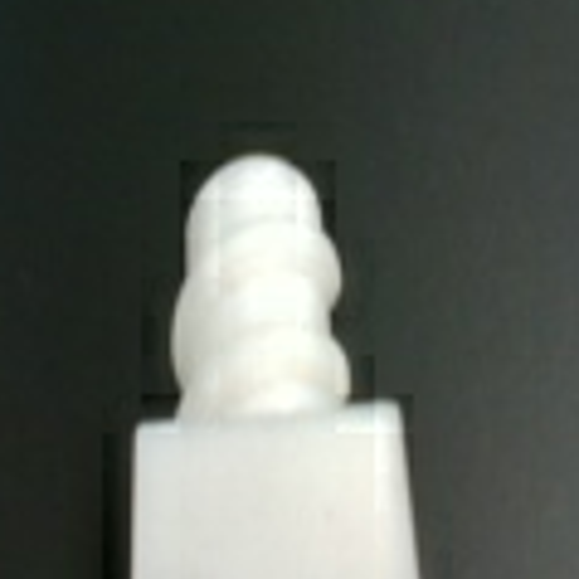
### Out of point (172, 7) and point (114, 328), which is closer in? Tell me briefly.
Point (114, 328), I think.

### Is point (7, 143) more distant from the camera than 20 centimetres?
No.

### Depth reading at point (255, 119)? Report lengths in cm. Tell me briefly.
Roughly 16 centimetres from the viewpoint.

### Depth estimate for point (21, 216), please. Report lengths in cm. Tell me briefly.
Roughly 15 centimetres.

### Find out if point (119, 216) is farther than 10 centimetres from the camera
Yes.

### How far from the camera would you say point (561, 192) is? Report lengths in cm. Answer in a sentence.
It's 16 centimetres away.

